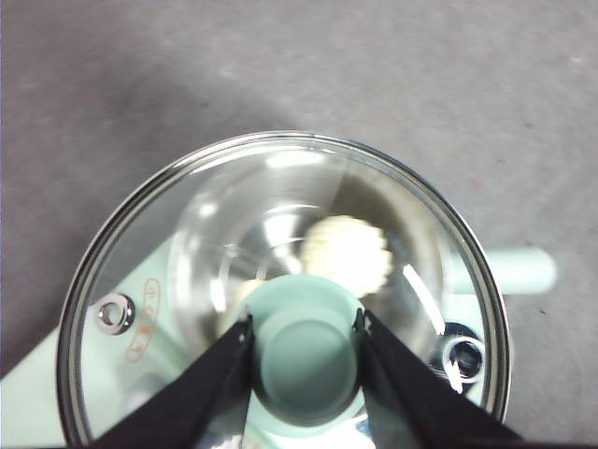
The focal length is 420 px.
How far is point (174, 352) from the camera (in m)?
0.178
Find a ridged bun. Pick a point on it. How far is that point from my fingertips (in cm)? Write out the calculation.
Where the fingertips would meet: at (309, 327), depth ≈ 12.3 cm
Ridged bun: at (348, 250), depth ≈ 18.4 cm
Forward = object depth − fingertip depth = 18.4 − 12.3 = 6.1 cm
Right of the fingertips ≈ 1.7 cm
Down from the fingertips ≈ -1.9 cm
Total distance = √(forward² + right² + down²) = √(6.1² + 1.7² + (-1.9)²) = 6.6 cm
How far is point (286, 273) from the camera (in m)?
0.161
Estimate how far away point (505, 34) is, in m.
0.457
